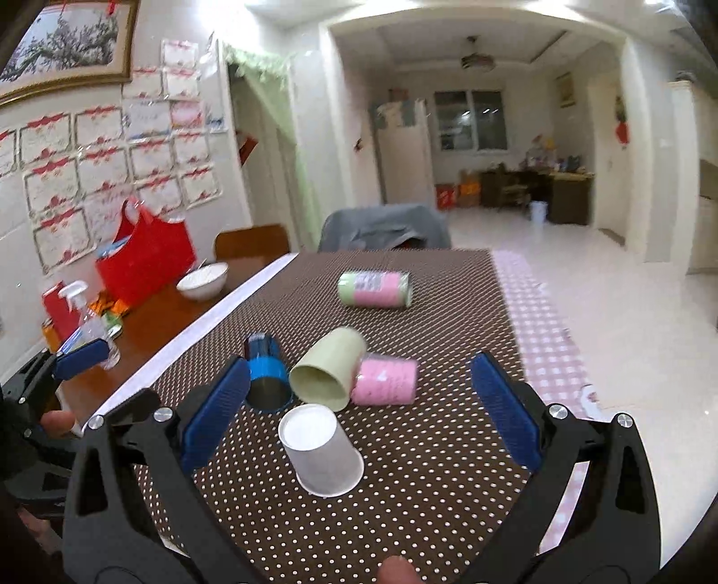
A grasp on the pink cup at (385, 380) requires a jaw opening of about 7 cm.
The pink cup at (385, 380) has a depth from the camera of 30 cm.
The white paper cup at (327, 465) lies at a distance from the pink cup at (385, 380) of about 12 cm.
